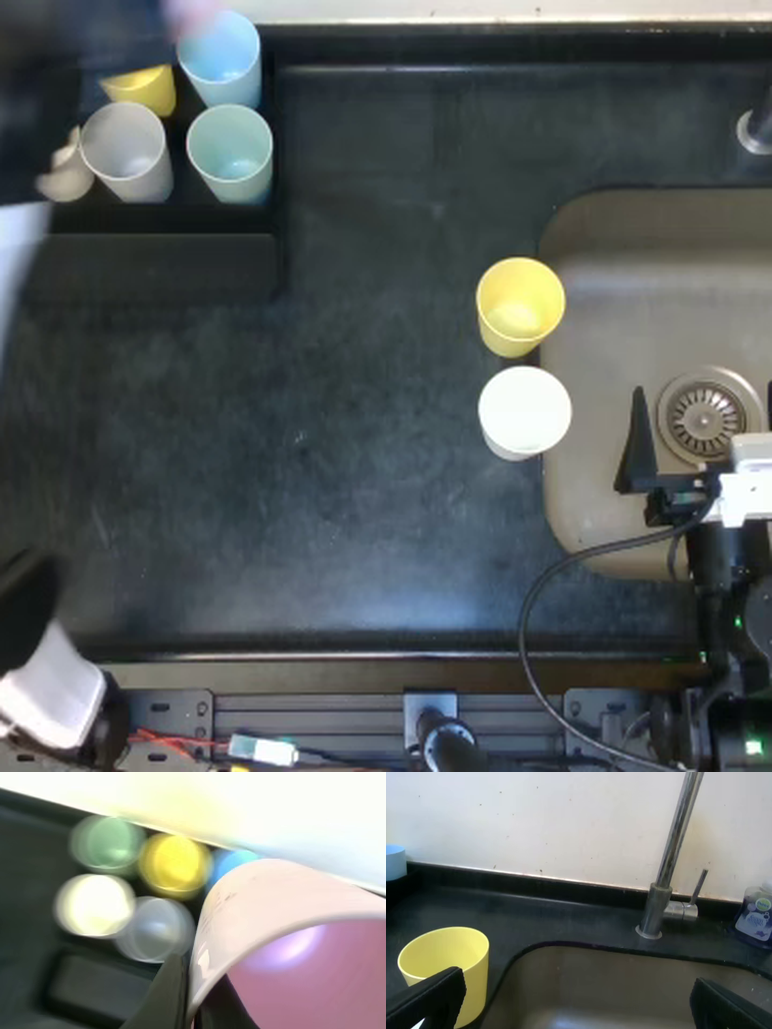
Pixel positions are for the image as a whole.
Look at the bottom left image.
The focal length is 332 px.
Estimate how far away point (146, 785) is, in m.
0.390
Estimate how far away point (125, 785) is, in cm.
40.3
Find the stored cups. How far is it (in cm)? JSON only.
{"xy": [156, 928], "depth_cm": 39.3}
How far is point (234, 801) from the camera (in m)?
0.367
